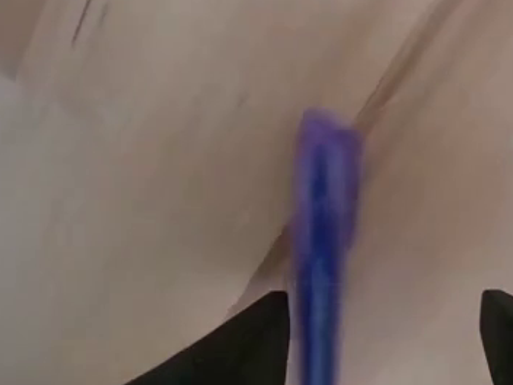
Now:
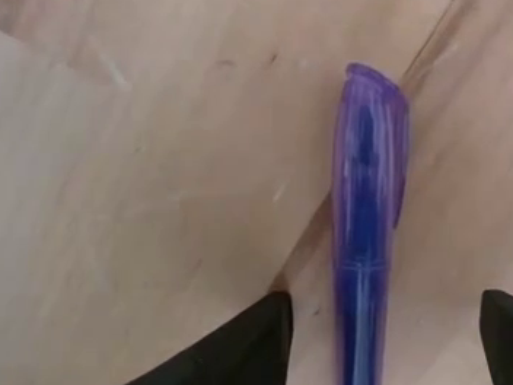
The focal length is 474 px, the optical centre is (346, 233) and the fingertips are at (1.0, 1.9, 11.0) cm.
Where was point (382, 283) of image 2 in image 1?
[338, 296]
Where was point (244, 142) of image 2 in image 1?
[215, 173]
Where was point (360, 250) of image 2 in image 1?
[318, 269]
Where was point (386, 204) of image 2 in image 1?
[340, 231]
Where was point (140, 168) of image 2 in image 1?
[124, 194]
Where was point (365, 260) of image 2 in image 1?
[323, 277]
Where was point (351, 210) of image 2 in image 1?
[309, 236]
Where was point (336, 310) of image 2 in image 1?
[297, 320]
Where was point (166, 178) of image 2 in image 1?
[147, 203]
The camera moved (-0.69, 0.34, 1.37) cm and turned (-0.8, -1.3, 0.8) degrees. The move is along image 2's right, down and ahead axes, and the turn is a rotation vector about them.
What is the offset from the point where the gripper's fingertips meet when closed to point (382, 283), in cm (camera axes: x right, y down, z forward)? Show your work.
Match in image 1: (338, 296)
Lens distortion: small
Corrected for the turn = (338, 296) rotated by (0.8, 1.3, -0.8) degrees = (350, 289)
Parallax in x = 350 − 382 = -32 px
Pixels from centre = 350 − 346 = 4 px
Depth = (focal length × move right − pixels from centre × move ahead) / parallax = (474 × (-0.69) − 4 × 1.37) / (-32) = (-327.06 − 5.48) / (-32) = -332.54 / (-32) = 10.4 cm
Right of the camera = (x − centre x) × depth / focal length = (382 − 346) × 10.4 / 474 = 0.8 cm
Down from the camera = (y − centre y) × depth / focal length = (283 − 233) × 10.4 / 474 = 1.1 cm
From the fingertips = (right, down, depth) − fingertips = (0.8, 1.1, 10.4) − (1.0, 1.9, 11.0) = (-0.2, -0.8, -0.6) cm
If I closed now, would that point be between the fingertips? yes
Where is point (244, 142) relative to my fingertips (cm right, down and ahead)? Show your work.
Match in image 1: (215, 173)
Lens distortion: small
Corrected for the turn = (215, 173) rotated by (0.8, 1.3, -0.8) degrees = (225, 168)
Parallax in y = 168 − 142 = 26 px
Pixels from centre = 168 − 233 = -65 px
Depth = (focal length × move down − pixels from centre × move ahead) / parallax = (474 × 0.34 − (-65) × 1.37) / 26 = (161.16 − (-89.05)) / 26 = 250.21 / 26 = 9.6 cm
Right of the camera = (x − centre x) × depth / focal length = (244 − 346) × 9.6 / 474 = -2.1 cm
Down from the camera = (y − centre y) × depth / focal length = (142 − 233) × 9.6 / 474 = -1.8 cm
From the fingertips = (right, down, depth) − fingertips = (-2.1, -1.8, 9.6) − (1.0, 1.9, 11.0) = (-3.1, -3.7, -1.4) cm
If I closed now, would that point be between the fingertips? no
